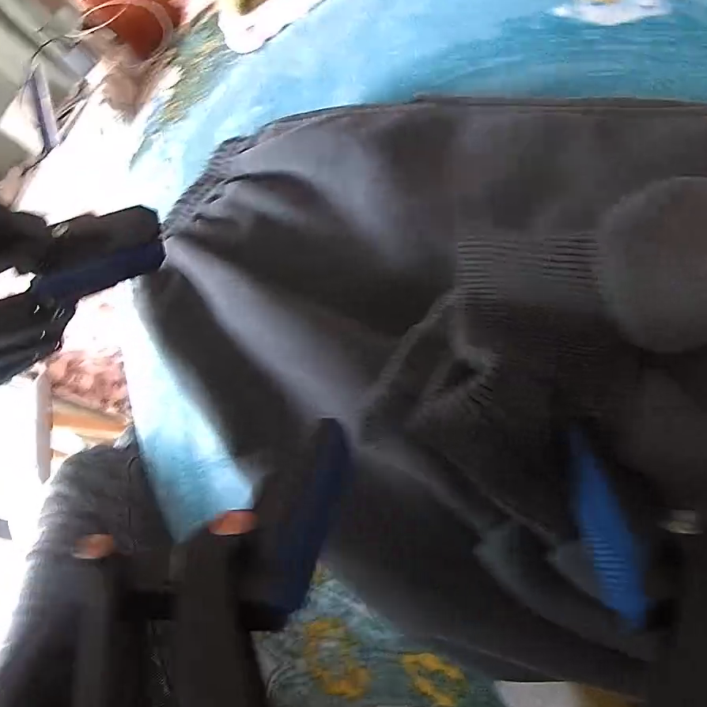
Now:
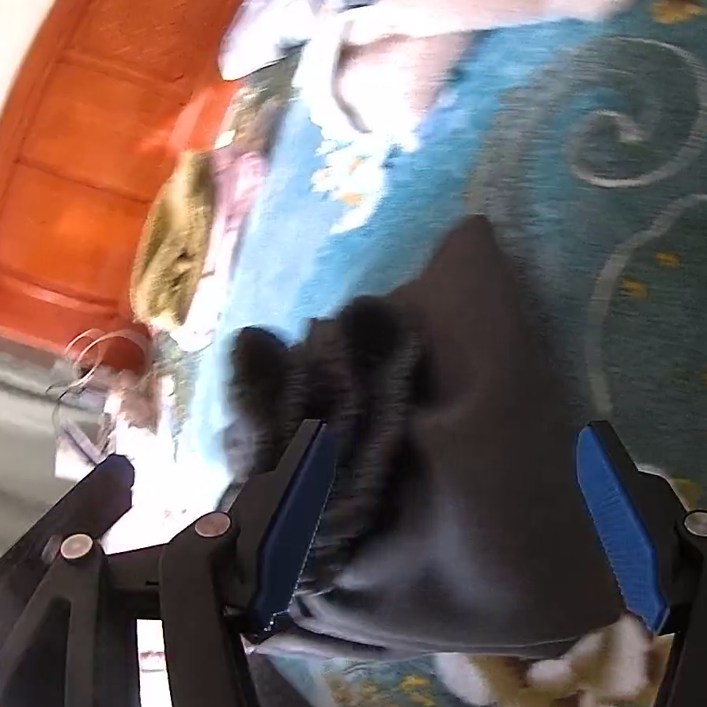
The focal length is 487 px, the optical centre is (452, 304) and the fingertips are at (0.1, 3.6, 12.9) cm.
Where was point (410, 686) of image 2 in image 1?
[419, 665]
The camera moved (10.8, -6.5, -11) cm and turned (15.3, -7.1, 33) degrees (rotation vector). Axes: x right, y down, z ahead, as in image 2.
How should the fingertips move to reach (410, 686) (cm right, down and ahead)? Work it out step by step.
In image 1: (419, 665)
Lens distortion: too large to triangulate
Depth: about 21.1 cm
Right of the camera: about -2.4 cm
Down from the camera: about 21.6 cm
From the fingertips = (right, down, depth) - fingertips = (-2.4, 21.6, 21.1) - (0.1, 3.6, 12.9) = (-2.5, 18.0, 8.2) cm
Between the fingers? no
